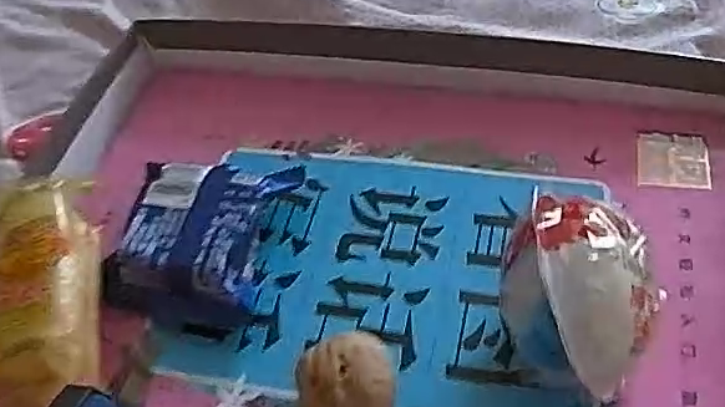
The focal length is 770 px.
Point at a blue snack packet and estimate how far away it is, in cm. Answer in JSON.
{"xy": [184, 252], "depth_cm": 26.8}
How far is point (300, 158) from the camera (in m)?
0.333
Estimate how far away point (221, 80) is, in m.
0.369
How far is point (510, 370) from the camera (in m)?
0.259
